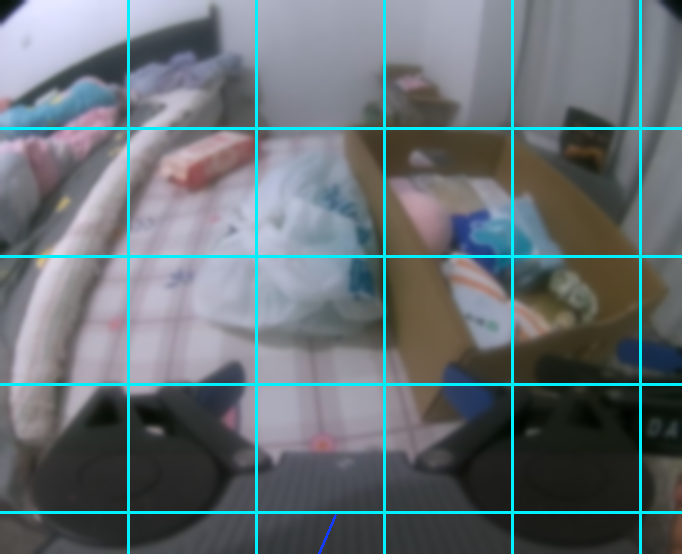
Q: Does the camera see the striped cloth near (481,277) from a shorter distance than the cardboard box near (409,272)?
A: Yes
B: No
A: B
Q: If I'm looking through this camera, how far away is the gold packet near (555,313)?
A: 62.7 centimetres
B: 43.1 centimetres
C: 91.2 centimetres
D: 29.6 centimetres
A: D
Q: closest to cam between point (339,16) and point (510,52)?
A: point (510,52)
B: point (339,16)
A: A
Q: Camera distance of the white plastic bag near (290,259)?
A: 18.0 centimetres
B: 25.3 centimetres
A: B
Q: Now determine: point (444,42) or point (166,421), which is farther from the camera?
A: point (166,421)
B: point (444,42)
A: B
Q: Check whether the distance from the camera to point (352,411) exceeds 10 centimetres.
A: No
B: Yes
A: B
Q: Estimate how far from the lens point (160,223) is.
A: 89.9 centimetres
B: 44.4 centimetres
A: B
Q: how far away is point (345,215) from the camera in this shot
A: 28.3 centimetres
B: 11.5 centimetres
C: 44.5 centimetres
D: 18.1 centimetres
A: A
